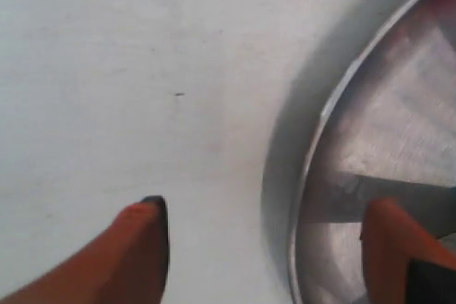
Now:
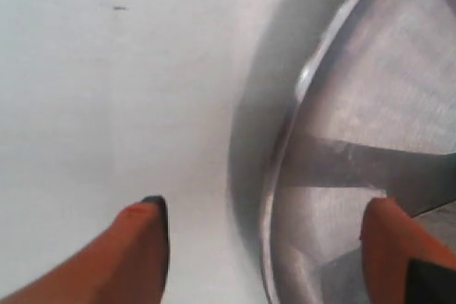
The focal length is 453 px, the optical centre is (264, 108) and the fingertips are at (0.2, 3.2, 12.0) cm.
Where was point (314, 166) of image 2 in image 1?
[331, 201]
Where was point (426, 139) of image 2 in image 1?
[429, 172]
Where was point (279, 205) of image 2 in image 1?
[302, 240]
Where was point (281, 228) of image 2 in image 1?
[306, 265]
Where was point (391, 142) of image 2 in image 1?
[398, 175]
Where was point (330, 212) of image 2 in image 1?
[347, 247]
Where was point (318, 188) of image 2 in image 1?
[335, 224]
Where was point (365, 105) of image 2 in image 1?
[375, 142]
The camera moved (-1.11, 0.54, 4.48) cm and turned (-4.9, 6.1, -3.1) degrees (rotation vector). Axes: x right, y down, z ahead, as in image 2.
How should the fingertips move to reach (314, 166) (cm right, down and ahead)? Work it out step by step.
Same point in image 1: (331, 201)
Lens distortion: small
Without the rotation = (331, 201) rotated by (4.9, -6.1, 3.1) degrees = (278, 163)
Parallax in x = 278 - 314 = -36 px
Pixels from centre = 278 - 264 = 14 px
Depth = (focal length * move right - pixels from centre * move ahead) / parallax = (453 * (-1.11) - 14 * 4.48) / (-36) = (-502.83 - 62.72) / (-36) = -565.55 / (-36) = 15.7 cm
Right of the camera = (x - centre x) * depth / focal length = (314 - 264) * 15.7 / 453 = 1.7 cm
Down from the camera = (y - centre y) * depth / focal length = (166 - 108) * 15.7 / 453 = 2.0 cm
Offset = (right, down, depth) - fingertips = (1.7, 2.0, 15.7) - (0.2, 3.2, 12.0) = (1.5, -1.2, 3.7) cm
Would closing now pinch that exact spot? no
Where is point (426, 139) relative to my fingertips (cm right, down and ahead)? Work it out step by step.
Same point in image 1: (429, 172)
Lens distortion: small
Without the rotation = (429, 172) rotated by (4.9, -6.1, 3.1) degrees = (373, 139)
Parallax in x = 373 - 426 = -53 px
Pixels from centre = 373 - 264 = 109 px
Depth = (focal length * move right - pixels from centre * move ahead) / parallax = (453 * (-1.11) - 109 * 4.48) / (-53) = (-502.83 - 488.32) / (-53) = -991.15 / (-53) = 18.7 cm
Right of the camera = (x - centre x) * depth / focal length = (426 - 264) * 18.7 / 453 = 6.7 cm
Down from the camera = (y - centre y) * depth / focal length = (139 - 108) * 18.7 / 453 = 1.3 cm
Offset = (right, down, depth) - fingertips = (6.7, 1.3, 18.7) - (0.2, 3.2, 12.0) = (6.5, -1.9, 6.7) cm
Would closing now pinch that exact spot? no
